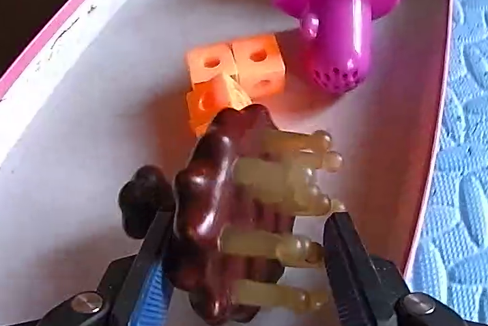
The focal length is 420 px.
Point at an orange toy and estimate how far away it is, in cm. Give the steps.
Pixel: (259, 61)
Edge pixels: (253, 37), (266, 96)
Apparent size = sqrt((266 - 253)^2 + (96 - 37)^2) = 60 px
True size: about 2.6 cm
Depth = focal length * true size / apparent size = 420 * 2.6 / 60 = 18.2 cm
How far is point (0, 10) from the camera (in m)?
0.31
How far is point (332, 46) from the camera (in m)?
0.17
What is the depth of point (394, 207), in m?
0.15
